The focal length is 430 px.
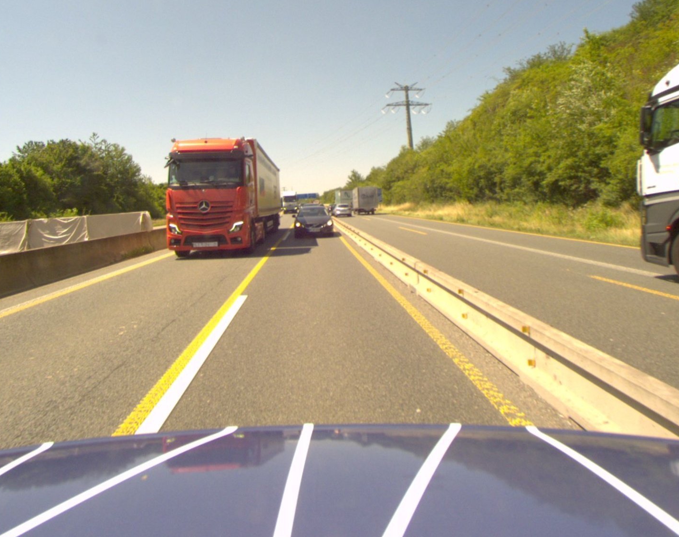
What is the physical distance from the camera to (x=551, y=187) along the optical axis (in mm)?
23436

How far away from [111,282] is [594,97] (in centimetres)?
2127

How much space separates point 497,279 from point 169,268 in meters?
8.53

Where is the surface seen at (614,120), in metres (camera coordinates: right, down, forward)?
(11.75, -6.42, 18.89)

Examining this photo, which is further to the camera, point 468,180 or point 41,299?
point 468,180

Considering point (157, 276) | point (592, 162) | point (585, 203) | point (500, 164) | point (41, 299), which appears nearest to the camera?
point (41, 299)

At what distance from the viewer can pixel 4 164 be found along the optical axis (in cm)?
4060

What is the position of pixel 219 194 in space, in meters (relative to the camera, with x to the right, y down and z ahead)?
(-3.62, -2.18, 12.49)

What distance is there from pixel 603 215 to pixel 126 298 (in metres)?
15.9

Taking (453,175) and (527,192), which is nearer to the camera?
(527,192)

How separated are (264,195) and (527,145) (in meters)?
17.2

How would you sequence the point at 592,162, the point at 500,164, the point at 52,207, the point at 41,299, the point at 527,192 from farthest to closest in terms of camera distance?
1. the point at 52,207
2. the point at 500,164
3. the point at 527,192
4. the point at 592,162
5. the point at 41,299

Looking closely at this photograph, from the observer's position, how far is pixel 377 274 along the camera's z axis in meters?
10.2

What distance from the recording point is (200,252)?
12710mm

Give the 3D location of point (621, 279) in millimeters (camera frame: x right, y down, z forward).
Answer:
(5347, 145, 8867)

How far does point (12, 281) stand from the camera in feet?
27.8

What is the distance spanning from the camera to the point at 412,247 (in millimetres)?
15656

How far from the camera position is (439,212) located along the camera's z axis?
38255 millimetres

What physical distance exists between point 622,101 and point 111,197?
219ft

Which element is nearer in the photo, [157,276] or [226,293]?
[226,293]

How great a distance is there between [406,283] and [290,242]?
11213mm

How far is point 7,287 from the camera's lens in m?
8.30

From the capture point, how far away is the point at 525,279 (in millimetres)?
9133
